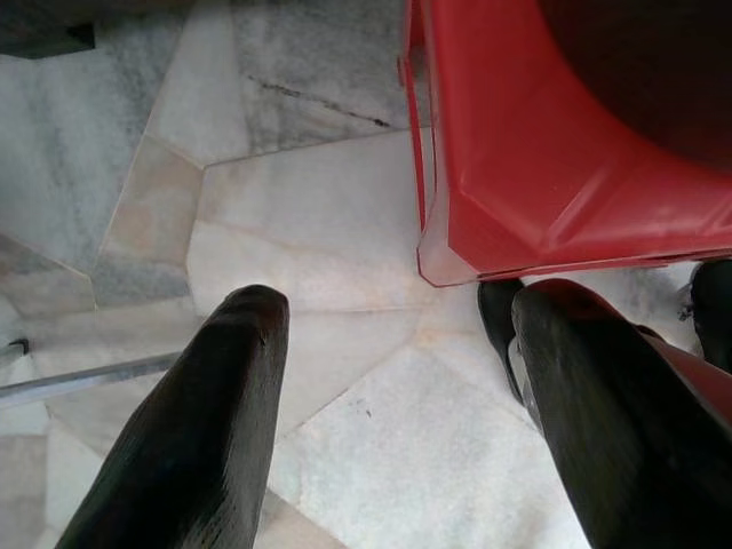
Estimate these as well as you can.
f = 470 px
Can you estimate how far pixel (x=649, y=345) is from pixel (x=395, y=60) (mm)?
The distance of pixel (x=395, y=60) from pixel (x=649, y=345) is about 658 mm.
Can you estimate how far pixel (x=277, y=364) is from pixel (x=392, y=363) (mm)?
The distance of pixel (x=392, y=363) from pixel (x=277, y=364) is about 595 mm.
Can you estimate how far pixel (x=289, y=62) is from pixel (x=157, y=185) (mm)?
The distance of pixel (x=157, y=185) from pixel (x=289, y=62) is about 277 mm.
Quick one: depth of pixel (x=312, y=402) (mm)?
From the viewpoint of this photo, pixel (x=312, y=402) is 698 mm away.
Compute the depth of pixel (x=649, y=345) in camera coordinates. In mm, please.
In this image, the depth of pixel (x=649, y=345) is roughly 71 mm.
